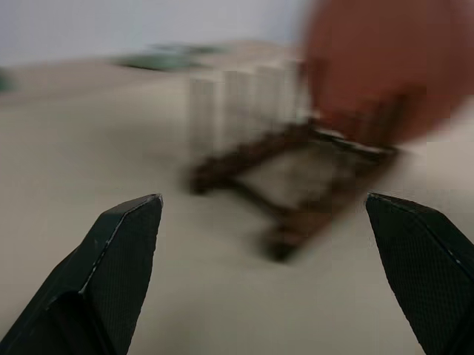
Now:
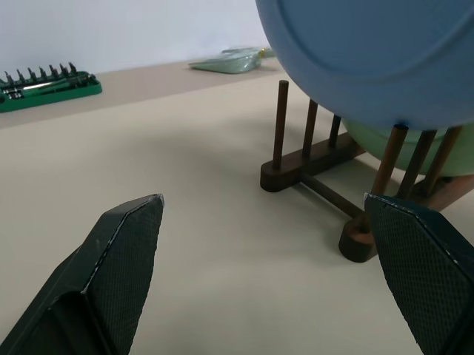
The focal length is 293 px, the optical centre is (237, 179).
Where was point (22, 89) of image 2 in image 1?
out of view
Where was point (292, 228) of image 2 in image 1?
[218, 233]
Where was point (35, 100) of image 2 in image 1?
out of view
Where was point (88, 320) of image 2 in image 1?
on the gripper
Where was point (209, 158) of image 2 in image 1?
[132, 162]
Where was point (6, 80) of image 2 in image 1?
out of view
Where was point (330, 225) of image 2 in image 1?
[257, 228]
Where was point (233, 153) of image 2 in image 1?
[158, 156]
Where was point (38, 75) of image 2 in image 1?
out of view
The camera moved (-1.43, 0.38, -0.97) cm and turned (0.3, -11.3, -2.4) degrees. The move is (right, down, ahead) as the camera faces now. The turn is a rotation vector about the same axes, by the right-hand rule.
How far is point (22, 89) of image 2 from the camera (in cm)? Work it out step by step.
Match in image 1: out of view, so can't triangulate
Depth ~ 42.5 cm
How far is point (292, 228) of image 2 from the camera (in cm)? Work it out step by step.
Match in image 1: (218, 233)
Lens distortion: small
Corrected for the turn = (218, 233) rotated by (-0.3, 11.3, 2.4) degrees = (274, 235)
Parallax in x = 274 - 292 = -18 px
Pixels from centre = 274 - 237 = 37 px
Depth = (focal length * move right - pixels from centre * move ahead) / parallax = (293 * (-1.43) - 37 * (-0.97)) / (-18) = (-418.99 - (-35.89)) / (-18) = -383.1 / (-18) = 21.3 cm
